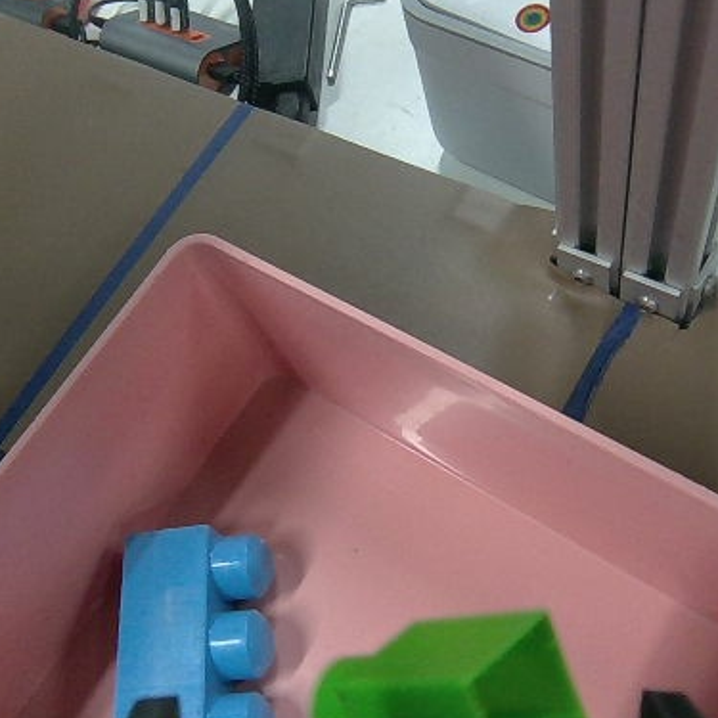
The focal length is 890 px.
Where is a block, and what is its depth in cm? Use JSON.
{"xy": [190, 636], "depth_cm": 35.0}
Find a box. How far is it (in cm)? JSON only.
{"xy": [410, 491], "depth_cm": 38.8}
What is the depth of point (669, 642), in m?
0.34
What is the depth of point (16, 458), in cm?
32.4
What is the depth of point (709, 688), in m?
0.33
